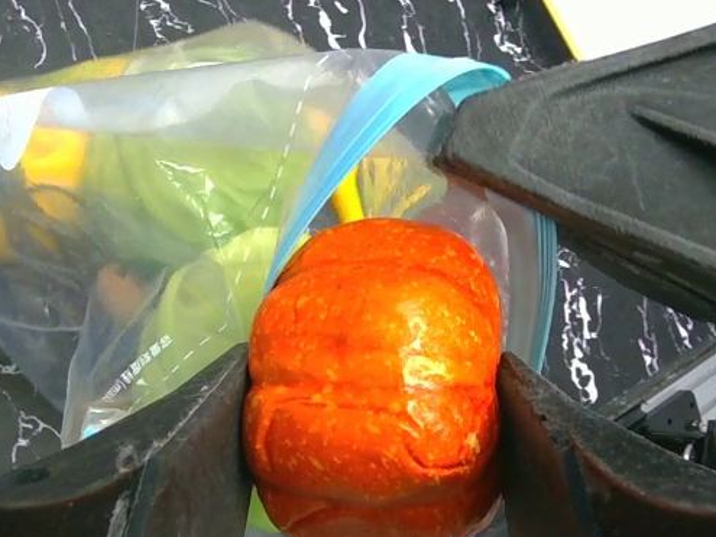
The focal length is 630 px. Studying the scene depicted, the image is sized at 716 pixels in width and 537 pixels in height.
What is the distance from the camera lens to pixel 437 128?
12.1 cm

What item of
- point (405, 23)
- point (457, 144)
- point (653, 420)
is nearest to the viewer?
point (457, 144)

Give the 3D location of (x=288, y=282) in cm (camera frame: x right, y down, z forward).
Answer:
(-1.4, 0.3, 12.8)

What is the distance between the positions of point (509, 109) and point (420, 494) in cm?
7.1

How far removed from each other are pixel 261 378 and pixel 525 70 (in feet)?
1.64

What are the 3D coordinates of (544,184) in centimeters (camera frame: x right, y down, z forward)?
(3.4, -1.5, 11.2)

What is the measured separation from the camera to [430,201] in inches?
5.49

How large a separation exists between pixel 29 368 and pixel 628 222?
29.5 centimetres

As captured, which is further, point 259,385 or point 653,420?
point 653,420

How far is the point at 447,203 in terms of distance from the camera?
13.9 centimetres

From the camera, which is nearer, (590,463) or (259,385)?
(590,463)

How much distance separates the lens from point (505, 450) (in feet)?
0.41

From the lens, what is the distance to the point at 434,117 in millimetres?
120

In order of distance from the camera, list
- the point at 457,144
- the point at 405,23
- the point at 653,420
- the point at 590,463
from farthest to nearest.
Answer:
the point at 653,420 > the point at 405,23 > the point at 457,144 > the point at 590,463

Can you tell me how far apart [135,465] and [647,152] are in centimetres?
10.1

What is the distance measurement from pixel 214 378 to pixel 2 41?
31.6 centimetres

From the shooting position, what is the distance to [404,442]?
0.355 ft

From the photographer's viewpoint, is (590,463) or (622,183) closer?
(590,463)

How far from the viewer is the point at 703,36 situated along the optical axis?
11.2 centimetres

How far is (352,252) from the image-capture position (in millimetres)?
129

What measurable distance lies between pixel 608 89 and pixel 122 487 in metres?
0.10

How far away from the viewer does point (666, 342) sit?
60.6 cm

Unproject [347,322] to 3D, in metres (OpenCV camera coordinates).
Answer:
(-0.002, 0.010, 0.116)
